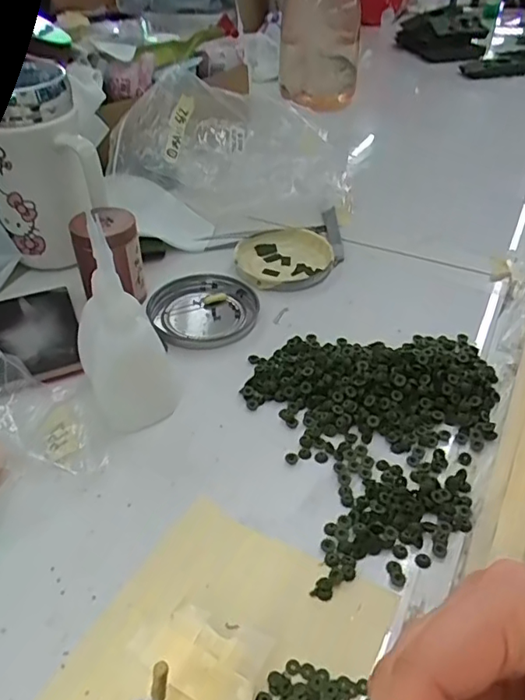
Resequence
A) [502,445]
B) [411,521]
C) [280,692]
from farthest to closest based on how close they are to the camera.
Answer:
1. [502,445]
2. [411,521]
3. [280,692]

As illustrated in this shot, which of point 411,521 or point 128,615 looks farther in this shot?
point 411,521

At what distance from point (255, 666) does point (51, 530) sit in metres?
0.13

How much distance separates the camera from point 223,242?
48.4cm

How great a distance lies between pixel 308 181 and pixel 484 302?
203 millimetres

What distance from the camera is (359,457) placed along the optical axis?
31.1cm

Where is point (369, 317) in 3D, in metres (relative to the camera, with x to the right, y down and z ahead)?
(0.103, -0.031, 0.541)

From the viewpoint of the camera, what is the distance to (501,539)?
270 mm

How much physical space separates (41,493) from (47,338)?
12.3cm

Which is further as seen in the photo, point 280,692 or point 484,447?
point 484,447

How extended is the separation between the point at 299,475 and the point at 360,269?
0.25 meters

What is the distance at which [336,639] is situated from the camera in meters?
0.24

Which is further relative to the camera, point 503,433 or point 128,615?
point 503,433

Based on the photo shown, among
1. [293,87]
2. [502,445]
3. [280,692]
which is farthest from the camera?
[293,87]

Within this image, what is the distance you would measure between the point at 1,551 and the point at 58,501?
3.4 cm

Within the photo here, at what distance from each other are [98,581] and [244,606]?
69mm

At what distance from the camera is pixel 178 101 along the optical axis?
0.52 meters

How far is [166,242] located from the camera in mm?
482

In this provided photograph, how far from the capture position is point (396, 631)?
0.24 meters

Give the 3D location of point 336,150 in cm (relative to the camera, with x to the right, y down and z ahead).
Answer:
(9.8, -26.4, 74.5)

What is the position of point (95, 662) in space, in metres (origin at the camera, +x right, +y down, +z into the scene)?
(-0.069, 0.129, 0.233)

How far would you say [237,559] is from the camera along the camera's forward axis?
0.876 feet

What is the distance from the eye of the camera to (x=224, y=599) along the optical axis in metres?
0.25
